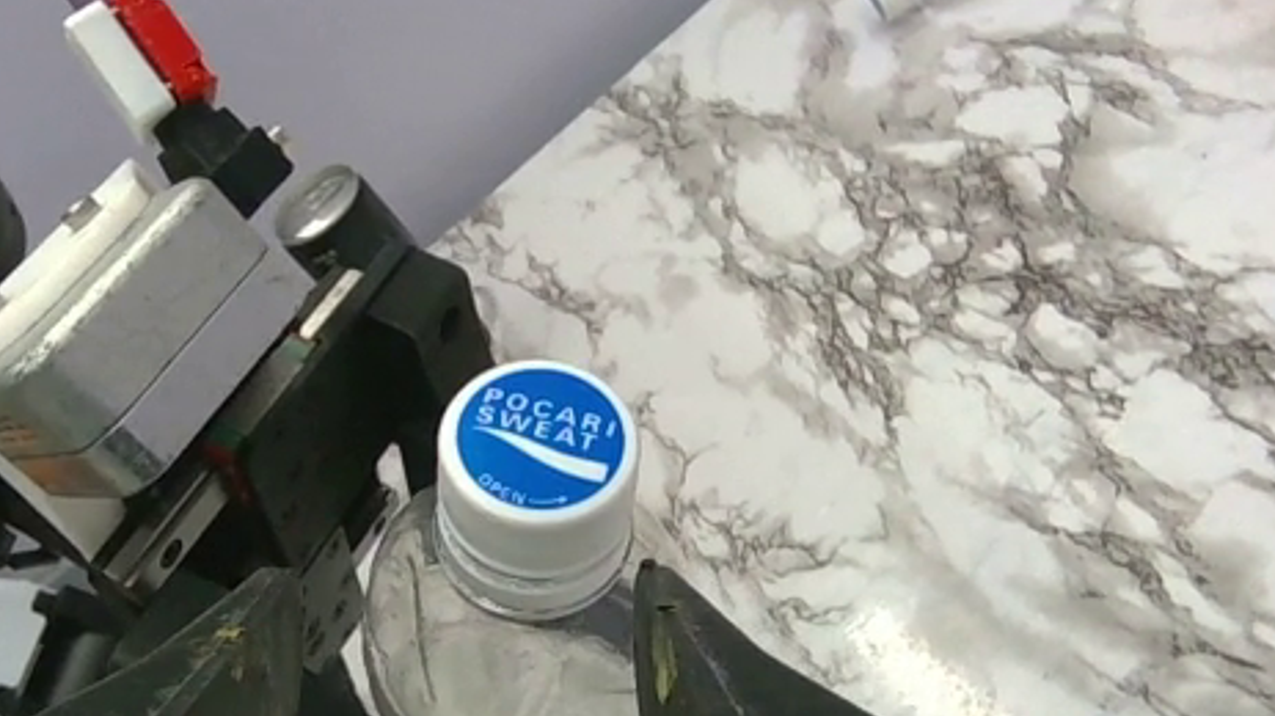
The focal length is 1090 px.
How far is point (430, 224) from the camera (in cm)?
78.5
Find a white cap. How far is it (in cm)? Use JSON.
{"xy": [541, 447], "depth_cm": 15.5}
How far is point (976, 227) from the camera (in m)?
0.524
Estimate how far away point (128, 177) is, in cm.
16.1
